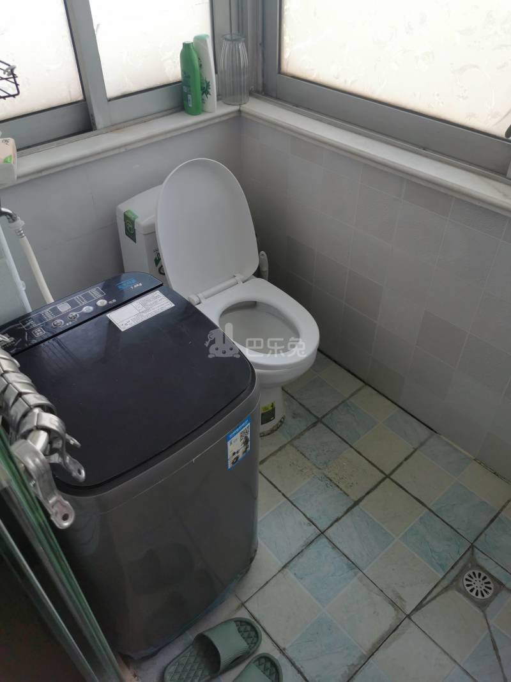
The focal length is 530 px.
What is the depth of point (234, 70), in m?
1.729
